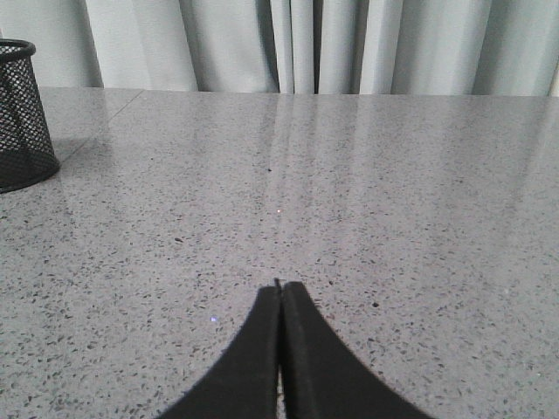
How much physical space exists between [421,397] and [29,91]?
1.056 feet

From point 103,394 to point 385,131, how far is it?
0.369 metres

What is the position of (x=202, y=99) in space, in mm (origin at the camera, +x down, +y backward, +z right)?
(-129, -549, -103)

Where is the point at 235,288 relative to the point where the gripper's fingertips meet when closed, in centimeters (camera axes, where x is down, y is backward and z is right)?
(1.6, -11.4, -2.6)

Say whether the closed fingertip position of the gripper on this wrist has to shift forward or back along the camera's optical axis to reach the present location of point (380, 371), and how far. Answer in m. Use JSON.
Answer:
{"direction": "forward", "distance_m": 0.070}

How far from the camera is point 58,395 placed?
0.569ft

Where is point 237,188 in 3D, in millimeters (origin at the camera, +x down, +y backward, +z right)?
(-9, -335, -36)

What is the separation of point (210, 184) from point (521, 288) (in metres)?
0.224

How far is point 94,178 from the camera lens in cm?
34.6

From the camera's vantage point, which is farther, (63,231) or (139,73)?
(139,73)

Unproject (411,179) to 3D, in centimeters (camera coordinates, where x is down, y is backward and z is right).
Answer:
(-1.8, -35.6, 10.7)

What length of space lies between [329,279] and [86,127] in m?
0.338

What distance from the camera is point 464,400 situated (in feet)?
0.575

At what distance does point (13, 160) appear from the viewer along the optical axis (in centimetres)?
32.0

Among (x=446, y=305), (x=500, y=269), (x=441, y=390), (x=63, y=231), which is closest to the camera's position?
(x=441, y=390)

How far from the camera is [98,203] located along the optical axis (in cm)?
31.1

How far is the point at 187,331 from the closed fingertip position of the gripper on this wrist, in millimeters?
103

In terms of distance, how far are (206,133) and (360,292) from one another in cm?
27.5

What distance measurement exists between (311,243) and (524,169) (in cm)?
22.5

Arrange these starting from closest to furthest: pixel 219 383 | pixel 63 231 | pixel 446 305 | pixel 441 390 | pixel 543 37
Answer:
pixel 219 383 < pixel 441 390 < pixel 446 305 < pixel 63 231 < pixel 543 37

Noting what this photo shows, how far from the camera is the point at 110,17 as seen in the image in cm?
55.6

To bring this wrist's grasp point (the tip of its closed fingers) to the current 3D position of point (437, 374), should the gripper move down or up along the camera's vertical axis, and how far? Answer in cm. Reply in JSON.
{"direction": "down", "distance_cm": 4.3}

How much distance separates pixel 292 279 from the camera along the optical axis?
0.784 ft

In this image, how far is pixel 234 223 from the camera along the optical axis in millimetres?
290

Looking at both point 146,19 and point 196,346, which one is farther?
point 146,19

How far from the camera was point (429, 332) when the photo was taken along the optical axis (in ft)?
0.680

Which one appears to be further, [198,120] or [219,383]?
[198,120]
